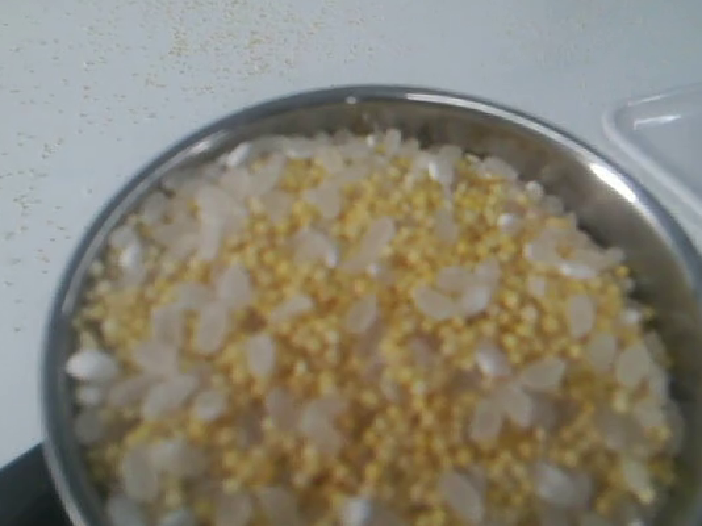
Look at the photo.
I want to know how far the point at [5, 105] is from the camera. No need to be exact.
34 cm from the camera.

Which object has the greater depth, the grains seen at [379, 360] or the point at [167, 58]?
The point at [167, 58] is further away.

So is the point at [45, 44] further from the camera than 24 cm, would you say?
Yes.

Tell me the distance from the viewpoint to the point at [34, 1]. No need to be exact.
It's roughly 42 cm from the lens.

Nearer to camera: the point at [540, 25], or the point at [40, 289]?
It's the point at [40, 289].

